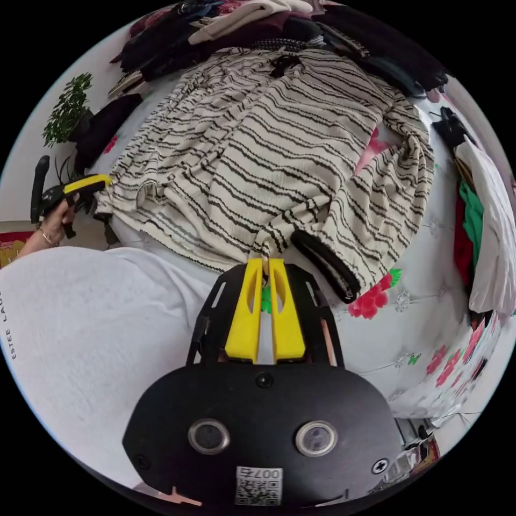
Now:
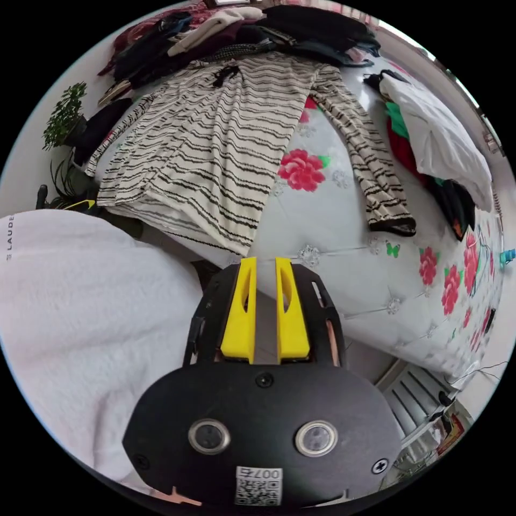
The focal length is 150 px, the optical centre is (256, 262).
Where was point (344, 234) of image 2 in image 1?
[376, 352]
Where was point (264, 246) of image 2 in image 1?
hidden
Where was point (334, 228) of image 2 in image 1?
[370, 349]
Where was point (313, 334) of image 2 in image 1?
on the gripper
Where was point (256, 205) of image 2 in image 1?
hidden
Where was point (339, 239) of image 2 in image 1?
[370, 357]
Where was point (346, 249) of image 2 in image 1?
[372, 364]
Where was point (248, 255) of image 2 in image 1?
hidden
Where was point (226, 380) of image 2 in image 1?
on the gripper
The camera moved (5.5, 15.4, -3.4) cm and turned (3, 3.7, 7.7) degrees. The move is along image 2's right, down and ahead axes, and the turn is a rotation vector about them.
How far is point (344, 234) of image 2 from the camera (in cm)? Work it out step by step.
Match in image 1: (376, 352)
Lens distortion: too large to triangulate
Estimated depth ≈ 19.0 cm
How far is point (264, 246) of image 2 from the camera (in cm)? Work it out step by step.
Match in image 1: hidden, so can't triangulate
Estimated depth ≈ 20.3 cm
